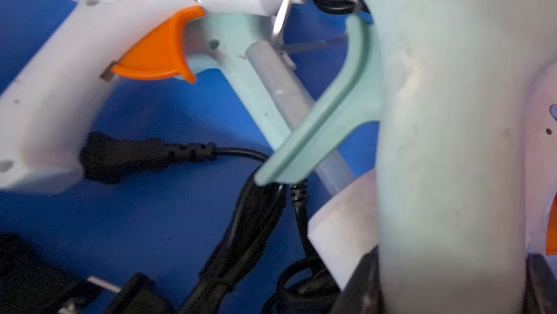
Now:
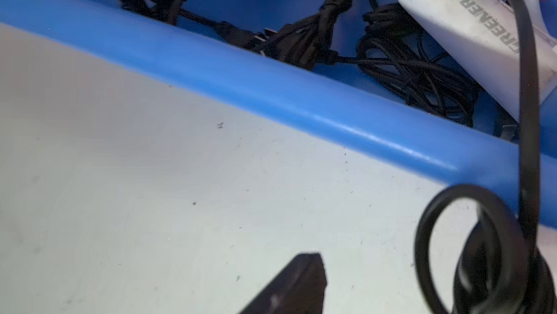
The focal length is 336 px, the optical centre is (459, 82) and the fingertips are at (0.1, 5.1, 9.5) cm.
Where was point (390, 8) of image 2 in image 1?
[323, 274]
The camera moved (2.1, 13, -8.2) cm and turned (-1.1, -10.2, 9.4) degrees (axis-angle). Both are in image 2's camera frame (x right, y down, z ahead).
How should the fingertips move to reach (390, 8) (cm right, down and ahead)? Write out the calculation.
In image 1: (323, 274)
Lens distortion: small
Without the rotation = (323, 274) rotated by (1.1, 10.2, -9.4) degrees = (420, 271)
Parallax in y = 271 − 8 = 263 px
Pixels from centre = 271 − 82 = 189 px
Depth = (focal length × move down − pixels from centre × move ahead) ÷ parallax = (336 × 13 − 189 × (-8.2)) ÷ 263 = (4368 − (-1549.8)) ÷ 263 = 5917.8 ÷ 263 = 22.5 cm
Right of the camera ≈ -4.7 cm
Down from the camera ≈ -4.6 cm
From the fingertips = (right, down, depth) − fingertips = (-4.7, -4.6, 22.5) − (0.1, 5.1, 9.5) = (-4.8, -9.7, 13.0) cm
If I closed now, would that point be between the fingertips? no
